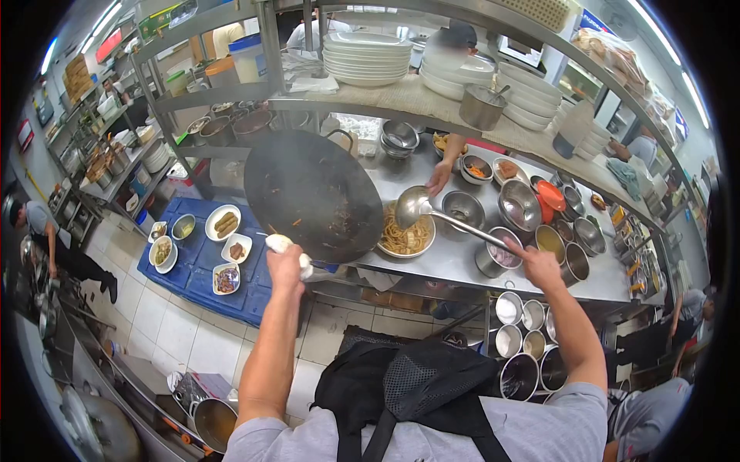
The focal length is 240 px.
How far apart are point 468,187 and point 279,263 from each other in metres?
0.880

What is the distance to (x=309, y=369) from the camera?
1312 mm

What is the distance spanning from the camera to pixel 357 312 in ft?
4.976

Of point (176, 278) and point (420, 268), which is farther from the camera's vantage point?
point (176, 278)

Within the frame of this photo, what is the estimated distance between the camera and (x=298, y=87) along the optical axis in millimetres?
567

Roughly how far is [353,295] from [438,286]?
1.778ft

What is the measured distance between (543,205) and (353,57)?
3.060 feet

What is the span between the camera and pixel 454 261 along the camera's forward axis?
30.93 inches

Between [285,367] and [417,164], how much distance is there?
0.955 metres

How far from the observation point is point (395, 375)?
0.269m

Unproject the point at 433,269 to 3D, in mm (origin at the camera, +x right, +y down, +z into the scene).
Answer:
(238, 123, 791)

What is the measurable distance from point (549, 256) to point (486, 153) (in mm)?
768

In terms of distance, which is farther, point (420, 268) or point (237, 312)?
point (237, 312)

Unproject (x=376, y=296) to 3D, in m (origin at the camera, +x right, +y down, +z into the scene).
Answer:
(0.057, 0.302, 1.122)

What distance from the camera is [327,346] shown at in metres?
1.379

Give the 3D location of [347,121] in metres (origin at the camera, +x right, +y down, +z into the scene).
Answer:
(-0.093, -0.608, 1.176)

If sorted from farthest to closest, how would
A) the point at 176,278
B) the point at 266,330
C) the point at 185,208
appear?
the point at 185,208, the point at 176,278, the point at 266,330

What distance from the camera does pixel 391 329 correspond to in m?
1.464

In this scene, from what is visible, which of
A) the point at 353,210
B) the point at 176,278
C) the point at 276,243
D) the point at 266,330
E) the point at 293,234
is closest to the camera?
the point at 266,330

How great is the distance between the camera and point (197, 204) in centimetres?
130.9

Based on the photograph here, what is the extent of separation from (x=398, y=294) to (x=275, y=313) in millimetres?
790

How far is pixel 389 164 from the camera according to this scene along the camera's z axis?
3.440ft
